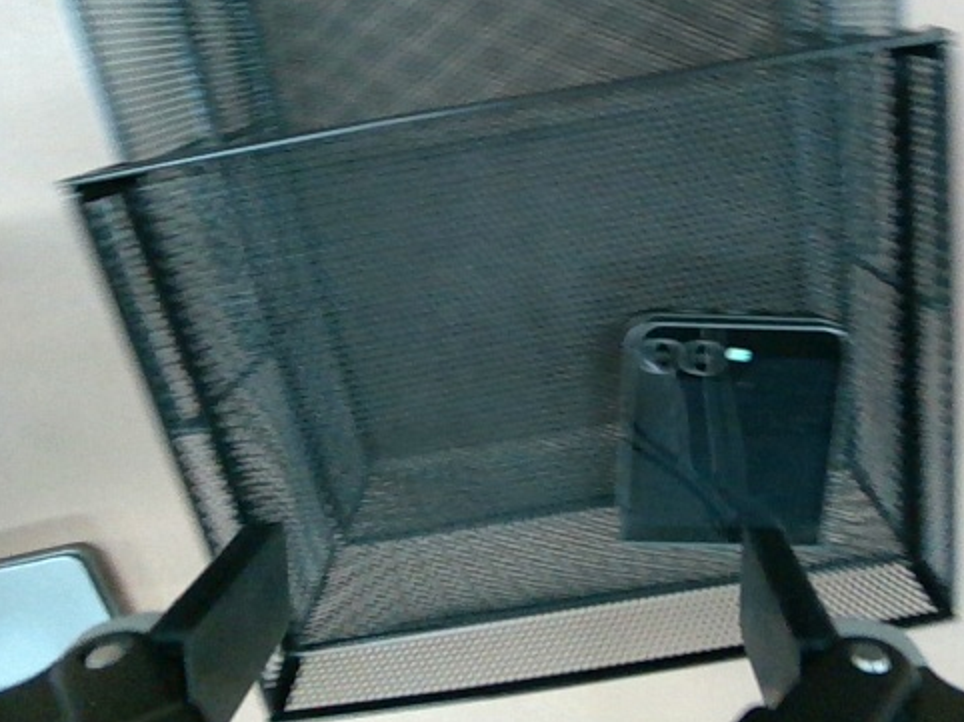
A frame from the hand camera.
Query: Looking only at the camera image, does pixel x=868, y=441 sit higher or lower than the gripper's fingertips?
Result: higher
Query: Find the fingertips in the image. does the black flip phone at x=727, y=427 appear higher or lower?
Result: higher
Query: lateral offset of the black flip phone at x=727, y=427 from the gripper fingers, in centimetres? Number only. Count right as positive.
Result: +6.3
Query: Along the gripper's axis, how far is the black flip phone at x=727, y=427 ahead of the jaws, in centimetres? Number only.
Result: 9.2
